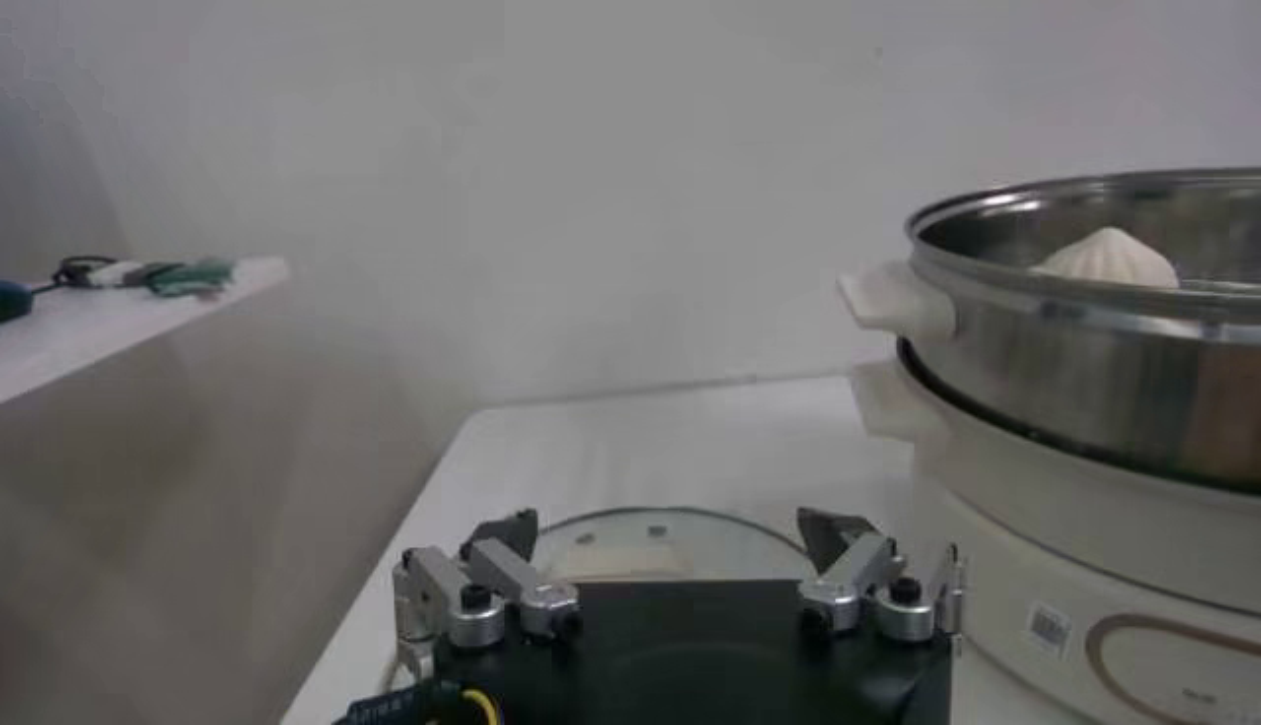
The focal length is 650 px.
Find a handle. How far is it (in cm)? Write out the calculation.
Location: (895, 302)
Edges: (846, 302), (952, 302)
Apparent size = 952 − 846 = 106 px
Actual size ≈ 5.1 cm
Depth = focal length × actual size / apparent size = 650 × 5.1 / 106 = 31.3 cm
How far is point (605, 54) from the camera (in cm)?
60.2
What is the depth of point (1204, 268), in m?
0.42
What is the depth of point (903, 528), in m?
0.46
